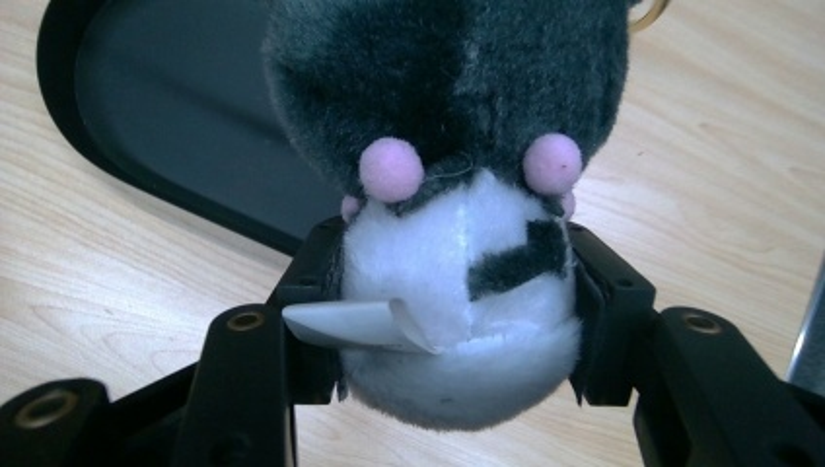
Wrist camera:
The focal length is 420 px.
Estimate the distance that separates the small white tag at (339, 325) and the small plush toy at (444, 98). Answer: 1.7 in.
